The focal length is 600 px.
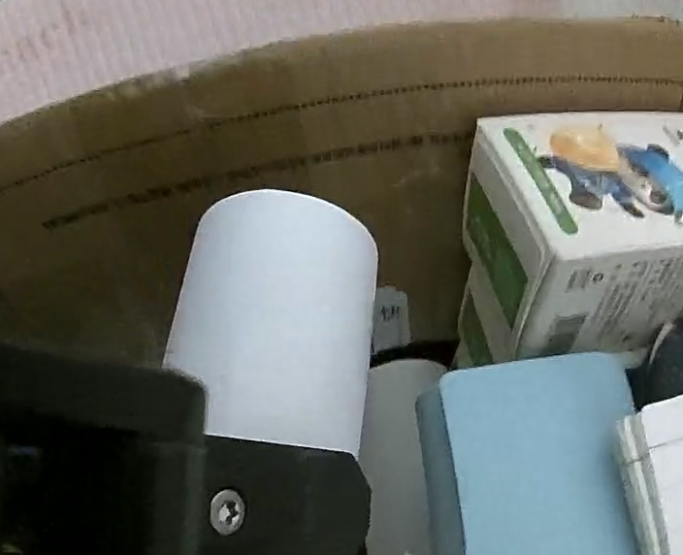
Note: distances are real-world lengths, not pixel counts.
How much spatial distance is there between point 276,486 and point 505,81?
133 millimetres

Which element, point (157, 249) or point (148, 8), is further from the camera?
point (148, 8)

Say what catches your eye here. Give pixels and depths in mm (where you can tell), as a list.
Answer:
- light blue book [545,527]
- green-and-white carton [633,236]: 134 mm

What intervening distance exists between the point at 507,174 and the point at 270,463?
0.104m

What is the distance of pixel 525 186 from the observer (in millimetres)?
144

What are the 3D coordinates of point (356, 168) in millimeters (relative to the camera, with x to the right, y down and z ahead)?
(5, -32, 175)

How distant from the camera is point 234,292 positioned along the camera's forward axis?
108mm

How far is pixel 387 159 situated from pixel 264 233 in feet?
0.238

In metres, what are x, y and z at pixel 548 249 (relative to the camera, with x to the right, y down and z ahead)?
(0.048, -0.008, 0.133)

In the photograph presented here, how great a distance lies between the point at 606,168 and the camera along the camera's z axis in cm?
14.9

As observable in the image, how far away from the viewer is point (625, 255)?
0.133 m

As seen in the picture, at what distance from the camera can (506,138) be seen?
0.156 m

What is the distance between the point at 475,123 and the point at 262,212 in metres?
0.084

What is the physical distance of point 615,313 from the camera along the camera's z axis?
14.9cm

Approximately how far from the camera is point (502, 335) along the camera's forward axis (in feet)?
0.553

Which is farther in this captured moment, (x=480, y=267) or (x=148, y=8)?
(x=148, y=8)

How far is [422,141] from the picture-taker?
0.565ft
